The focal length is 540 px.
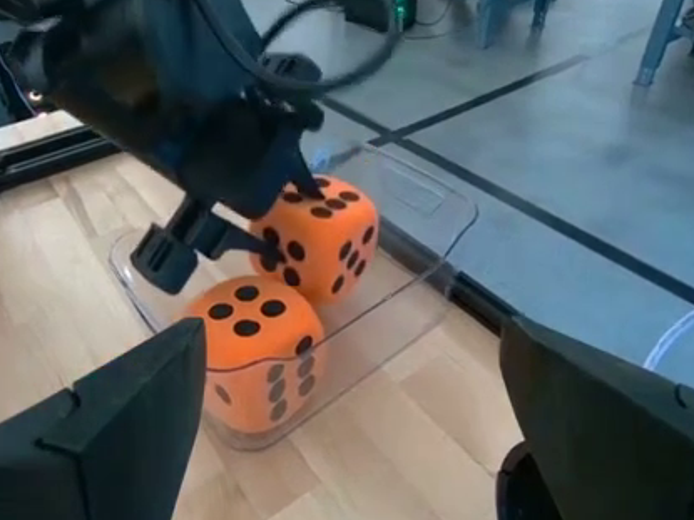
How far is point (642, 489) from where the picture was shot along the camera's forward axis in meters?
0.072

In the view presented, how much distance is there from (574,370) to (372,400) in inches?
13.68

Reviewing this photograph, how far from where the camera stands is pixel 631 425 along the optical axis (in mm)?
74

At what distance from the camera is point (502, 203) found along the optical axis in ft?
6.909

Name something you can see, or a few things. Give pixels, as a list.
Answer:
- clear container [432,204]

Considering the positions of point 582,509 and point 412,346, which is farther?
point 412,346

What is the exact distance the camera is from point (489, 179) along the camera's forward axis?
2231mm

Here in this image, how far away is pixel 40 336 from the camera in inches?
18.19

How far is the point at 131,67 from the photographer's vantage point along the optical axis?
266 millimetres

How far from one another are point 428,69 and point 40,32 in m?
3.054

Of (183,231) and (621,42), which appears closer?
(183,231)

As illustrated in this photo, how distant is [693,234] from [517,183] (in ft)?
2.032

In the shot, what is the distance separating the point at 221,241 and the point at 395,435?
0.187 meters

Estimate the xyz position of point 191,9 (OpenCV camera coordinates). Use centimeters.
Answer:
(-8.0, -12.9, 27.2)

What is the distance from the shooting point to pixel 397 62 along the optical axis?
3175 mm

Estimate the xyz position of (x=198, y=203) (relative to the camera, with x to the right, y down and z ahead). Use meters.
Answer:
(-0.097, -0.037, 0.348)

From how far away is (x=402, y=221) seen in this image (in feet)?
1.698

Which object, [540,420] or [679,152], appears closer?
[540,420]
